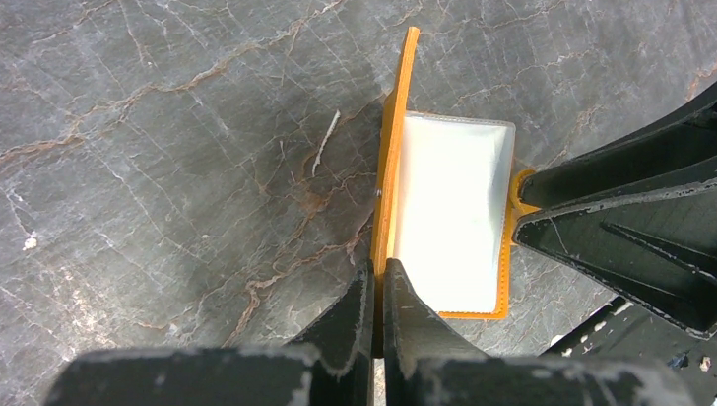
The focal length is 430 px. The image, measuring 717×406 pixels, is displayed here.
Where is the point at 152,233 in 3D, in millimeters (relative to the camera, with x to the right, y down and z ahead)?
(-82, 12, 174)

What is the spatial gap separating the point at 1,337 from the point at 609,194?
0.225 meters

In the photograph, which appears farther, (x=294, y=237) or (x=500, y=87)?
(x=500, y=87)

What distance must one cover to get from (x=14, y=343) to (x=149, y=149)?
83 mm

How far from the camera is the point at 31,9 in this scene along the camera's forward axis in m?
0.165

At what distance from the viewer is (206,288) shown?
0.590 feet

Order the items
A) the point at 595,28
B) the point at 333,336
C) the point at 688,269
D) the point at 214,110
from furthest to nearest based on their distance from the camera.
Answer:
1. the point at 595,28
2. the point at 214,110
3. the point at 688,269
4. the point at 333,336

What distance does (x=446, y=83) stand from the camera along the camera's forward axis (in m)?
0.232

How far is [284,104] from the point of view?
198mm

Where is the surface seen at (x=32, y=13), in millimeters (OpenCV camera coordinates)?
(-119, -69, 165)

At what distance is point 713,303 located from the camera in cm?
14.8

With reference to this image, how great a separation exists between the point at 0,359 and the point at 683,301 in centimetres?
25.3

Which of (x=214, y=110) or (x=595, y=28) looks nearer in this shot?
(x=214, y=110)

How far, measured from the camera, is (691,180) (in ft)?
0.448

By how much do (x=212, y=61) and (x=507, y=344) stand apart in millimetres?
210

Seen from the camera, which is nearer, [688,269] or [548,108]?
[688,269]

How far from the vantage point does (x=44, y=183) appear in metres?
0.162

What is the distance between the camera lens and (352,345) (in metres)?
0.079

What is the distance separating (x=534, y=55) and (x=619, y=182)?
0.355 ft

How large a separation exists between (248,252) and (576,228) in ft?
0.451

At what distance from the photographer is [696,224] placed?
0.146m

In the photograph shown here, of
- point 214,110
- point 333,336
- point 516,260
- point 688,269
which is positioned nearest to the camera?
point 333,336

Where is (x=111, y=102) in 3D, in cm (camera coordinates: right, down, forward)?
(-9.6, -3.9, 17.2)
